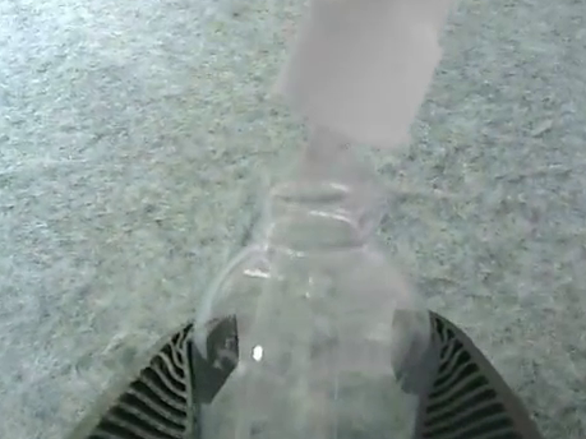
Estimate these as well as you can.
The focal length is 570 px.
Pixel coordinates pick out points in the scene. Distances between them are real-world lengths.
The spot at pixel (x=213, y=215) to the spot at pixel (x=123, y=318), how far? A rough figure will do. 6 cm
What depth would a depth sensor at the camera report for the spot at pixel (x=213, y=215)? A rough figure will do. 27 cm
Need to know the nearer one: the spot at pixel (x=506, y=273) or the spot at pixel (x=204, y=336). the spot at pixel (x=204, y=336)
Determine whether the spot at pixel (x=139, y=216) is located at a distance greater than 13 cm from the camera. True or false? true
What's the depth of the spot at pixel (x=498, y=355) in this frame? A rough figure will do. 20 cm
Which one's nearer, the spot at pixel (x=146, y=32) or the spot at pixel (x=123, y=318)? the spot at pixel (x=123, y=318)
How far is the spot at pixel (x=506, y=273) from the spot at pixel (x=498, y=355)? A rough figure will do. 4 cm
